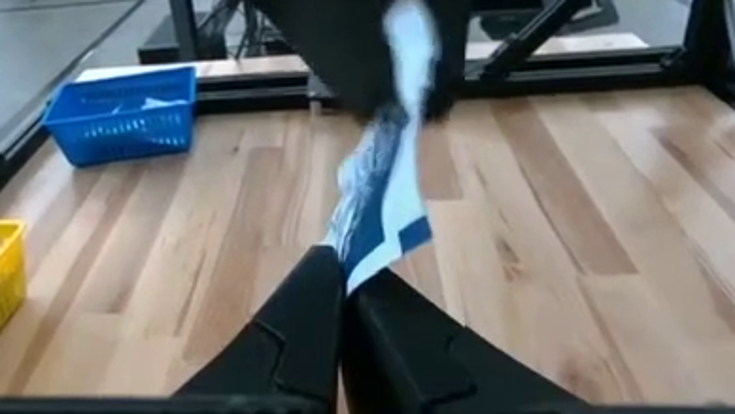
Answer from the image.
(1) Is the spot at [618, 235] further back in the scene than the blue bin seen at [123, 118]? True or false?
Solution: False.
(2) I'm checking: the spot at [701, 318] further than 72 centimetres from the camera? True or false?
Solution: False.
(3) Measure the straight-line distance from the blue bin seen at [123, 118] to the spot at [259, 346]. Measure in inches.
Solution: 22.6 inches.
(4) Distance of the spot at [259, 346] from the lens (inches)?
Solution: 2.7 inches.
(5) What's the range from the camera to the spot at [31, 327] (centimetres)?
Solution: 41.0 centimetres.
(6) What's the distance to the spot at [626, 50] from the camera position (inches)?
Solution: 29.7 inches.
